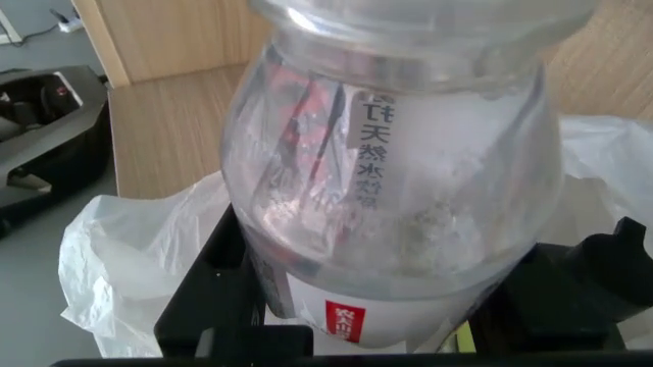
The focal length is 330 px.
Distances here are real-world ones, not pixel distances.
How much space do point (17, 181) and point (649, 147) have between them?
50.24 inches

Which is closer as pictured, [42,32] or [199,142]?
[199,142]

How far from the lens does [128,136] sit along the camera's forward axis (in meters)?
0.30

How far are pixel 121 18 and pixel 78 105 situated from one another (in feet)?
2.97

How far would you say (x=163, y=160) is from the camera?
0.28 metres

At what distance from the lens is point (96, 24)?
33.7 cm

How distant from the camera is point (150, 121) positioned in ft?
1.03

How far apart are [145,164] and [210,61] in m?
0.19

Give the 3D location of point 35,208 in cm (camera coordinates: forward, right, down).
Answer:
(94.1, -83.2, 7.5)

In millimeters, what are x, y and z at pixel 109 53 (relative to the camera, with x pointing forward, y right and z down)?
(355, -233, -139)

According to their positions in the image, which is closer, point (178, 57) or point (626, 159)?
point (626, 159)

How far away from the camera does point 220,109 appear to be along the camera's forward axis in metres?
0.33

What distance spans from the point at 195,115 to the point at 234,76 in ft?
0.25

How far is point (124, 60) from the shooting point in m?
0.36

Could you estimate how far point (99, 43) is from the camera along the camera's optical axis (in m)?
0.35

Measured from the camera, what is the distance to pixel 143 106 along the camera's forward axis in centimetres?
32.8

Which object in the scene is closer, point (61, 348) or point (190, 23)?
point (190, 23)
